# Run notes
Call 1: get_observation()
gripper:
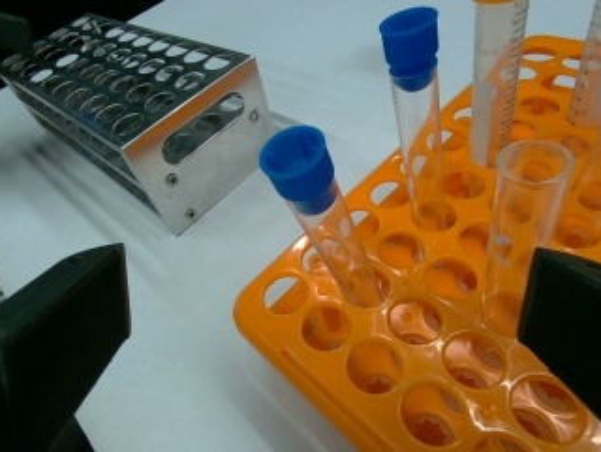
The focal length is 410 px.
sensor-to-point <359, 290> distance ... 14.5 cm
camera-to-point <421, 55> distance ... 11.9 cm
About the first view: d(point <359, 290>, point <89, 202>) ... 25.2 cm
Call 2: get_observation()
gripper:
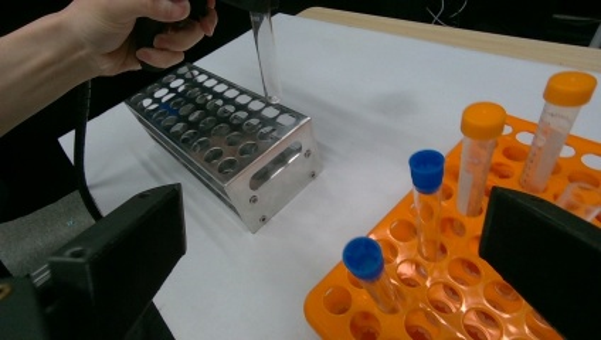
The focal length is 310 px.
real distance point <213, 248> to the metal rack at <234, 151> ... 9.9 cm
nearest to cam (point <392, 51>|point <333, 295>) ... point <333, 295>
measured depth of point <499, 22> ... 157.4 cm
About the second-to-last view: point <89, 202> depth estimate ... 31.0 cm
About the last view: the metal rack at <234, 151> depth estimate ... 27.3 cm
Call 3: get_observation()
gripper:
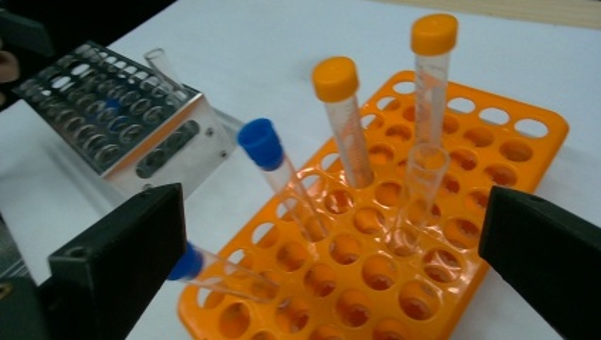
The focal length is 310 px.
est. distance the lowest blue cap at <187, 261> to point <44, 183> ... 36.5 cm
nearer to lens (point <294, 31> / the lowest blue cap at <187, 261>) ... the lowest blue cap at <187, 261>
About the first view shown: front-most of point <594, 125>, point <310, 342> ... point <310, 342>
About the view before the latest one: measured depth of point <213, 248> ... 29.9 cm
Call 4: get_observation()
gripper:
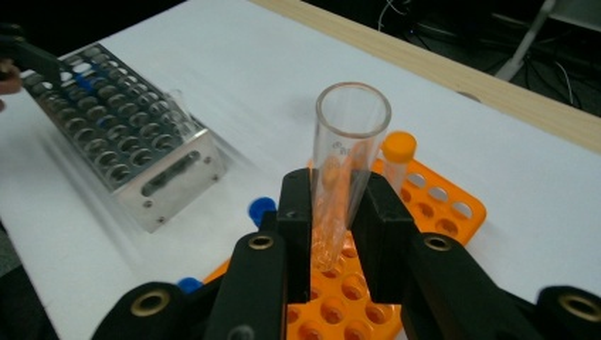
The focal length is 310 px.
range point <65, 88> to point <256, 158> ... 23.0 cm
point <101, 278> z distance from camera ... 28.9 cm
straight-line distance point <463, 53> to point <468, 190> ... 158.0 cm
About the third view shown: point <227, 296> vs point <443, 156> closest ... point <443, 156>
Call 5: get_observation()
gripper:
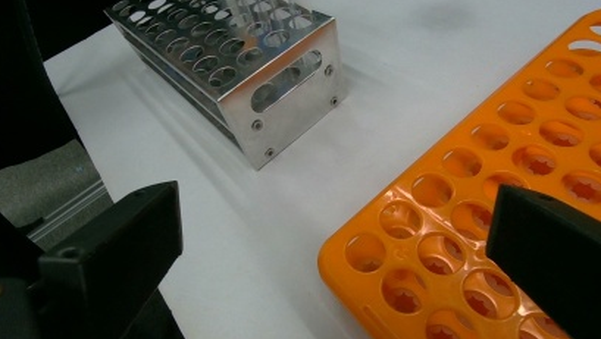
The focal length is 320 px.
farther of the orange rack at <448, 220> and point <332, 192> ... point <332, 192>
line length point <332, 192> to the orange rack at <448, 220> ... 9.2 cm
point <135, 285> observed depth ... 6.9 cm
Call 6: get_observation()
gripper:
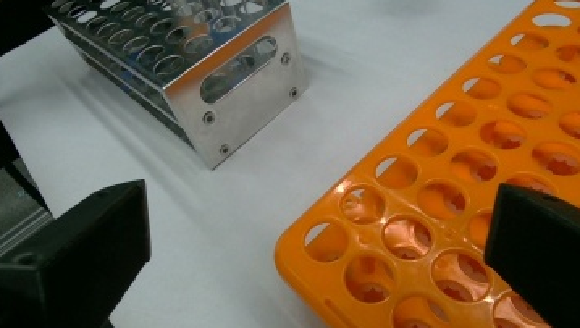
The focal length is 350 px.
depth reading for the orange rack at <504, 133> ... 16.1 cm
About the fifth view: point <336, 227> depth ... 20.8 cm
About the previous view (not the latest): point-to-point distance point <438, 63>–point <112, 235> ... 28.3 cm
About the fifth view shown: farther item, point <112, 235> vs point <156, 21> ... point <156, 21>
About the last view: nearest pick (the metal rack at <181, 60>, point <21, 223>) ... the metal rack at <181, 60>
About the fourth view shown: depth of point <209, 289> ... 6.5 cm
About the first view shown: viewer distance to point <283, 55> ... 40.3 cm
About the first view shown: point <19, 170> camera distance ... 36.1 cm
